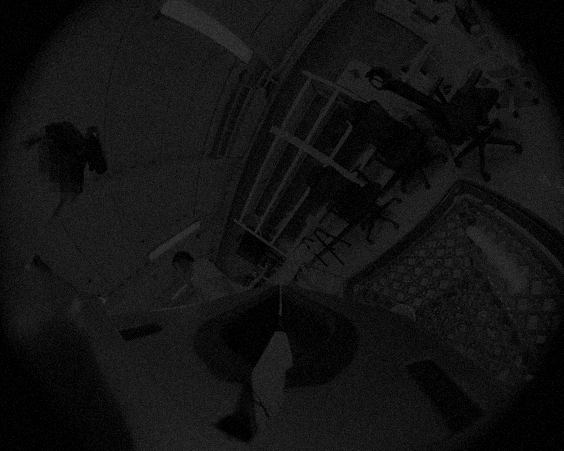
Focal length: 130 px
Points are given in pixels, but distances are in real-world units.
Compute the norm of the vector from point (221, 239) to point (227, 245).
0.28 metres
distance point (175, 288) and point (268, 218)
3.59 metres
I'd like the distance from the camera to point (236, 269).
4.55 metres
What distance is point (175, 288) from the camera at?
3.17 metres
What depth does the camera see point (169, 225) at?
2.01 metres
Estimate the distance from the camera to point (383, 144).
1.17 metres
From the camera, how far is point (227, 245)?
4.08 metres
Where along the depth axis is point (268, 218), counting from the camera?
2.91 metres
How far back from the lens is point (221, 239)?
4.05 metres
